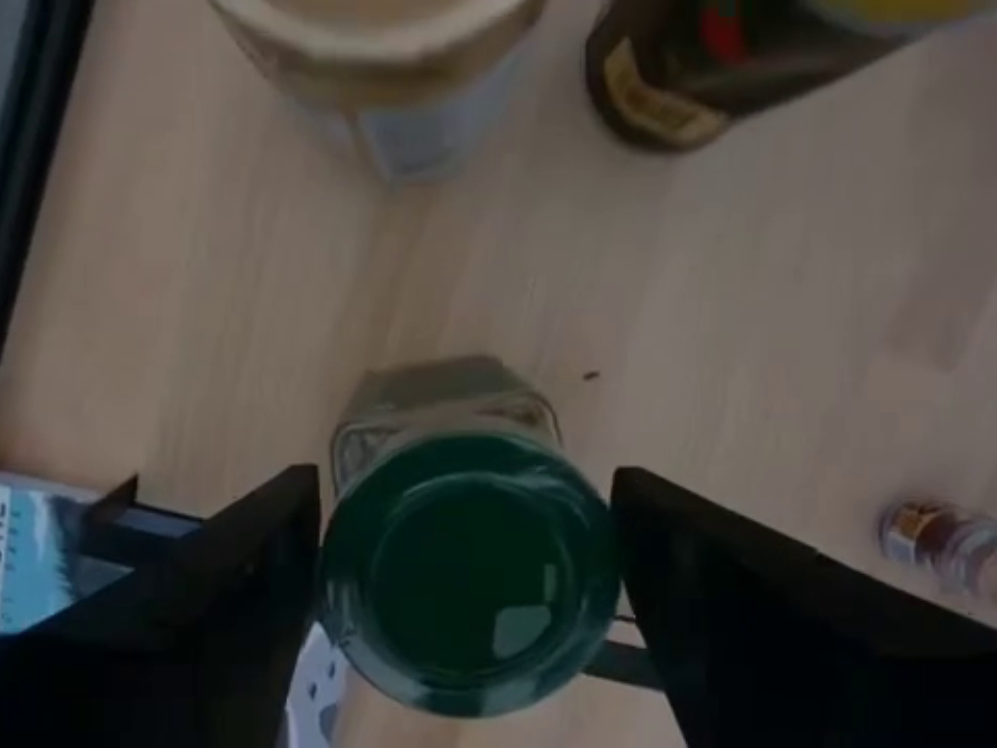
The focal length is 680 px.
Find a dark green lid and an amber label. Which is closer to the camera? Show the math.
Dark green lid: pixel (437, 595), depth ≈ 8.4 cm
Amber label: pixel (655, 111), depth ≈ 16.5 cm
Depths: 8.4 < 16.5
Answer: dark green lid
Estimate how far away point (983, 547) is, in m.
0.30
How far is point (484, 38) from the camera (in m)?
0.09
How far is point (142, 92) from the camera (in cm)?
33.1
